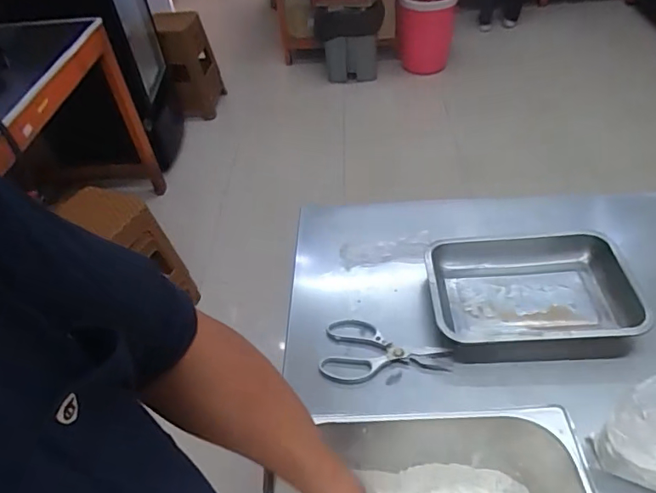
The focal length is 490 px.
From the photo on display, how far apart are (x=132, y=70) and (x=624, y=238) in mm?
1947

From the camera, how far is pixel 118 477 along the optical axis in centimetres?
28.1

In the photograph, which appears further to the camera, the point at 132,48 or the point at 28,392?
the point at 132,48

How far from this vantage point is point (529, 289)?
2.671 ft

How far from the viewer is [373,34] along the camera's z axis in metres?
2.575

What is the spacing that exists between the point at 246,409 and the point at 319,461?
8.7 centimetres

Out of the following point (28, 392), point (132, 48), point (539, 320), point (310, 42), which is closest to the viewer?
point (28, 392)

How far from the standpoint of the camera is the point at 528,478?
56.6 cm

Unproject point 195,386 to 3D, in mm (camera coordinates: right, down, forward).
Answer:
(-108, 114, 397)

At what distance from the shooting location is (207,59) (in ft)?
8.101

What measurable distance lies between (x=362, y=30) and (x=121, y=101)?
125.9 centimetres

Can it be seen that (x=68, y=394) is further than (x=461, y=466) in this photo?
No

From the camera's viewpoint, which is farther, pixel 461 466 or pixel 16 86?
pixel 16 86

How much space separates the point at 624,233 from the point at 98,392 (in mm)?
965

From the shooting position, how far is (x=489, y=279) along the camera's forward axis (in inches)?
32.77

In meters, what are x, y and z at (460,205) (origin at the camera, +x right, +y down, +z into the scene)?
(0.269, -0.084, 0.992)

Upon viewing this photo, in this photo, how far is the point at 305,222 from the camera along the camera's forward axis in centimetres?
110.8

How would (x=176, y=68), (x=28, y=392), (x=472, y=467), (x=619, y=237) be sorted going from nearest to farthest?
(x=28, y=392) < (x=472, y=467) < (x=619, y=237) < (x=176, y=68)

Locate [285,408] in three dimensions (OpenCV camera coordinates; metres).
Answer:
(-0.037, 0.141, 0.425)

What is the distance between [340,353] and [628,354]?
0.431 m

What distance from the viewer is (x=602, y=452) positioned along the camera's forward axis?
1.983ft

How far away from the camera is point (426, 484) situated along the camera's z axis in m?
0.593

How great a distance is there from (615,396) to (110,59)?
199.6cm
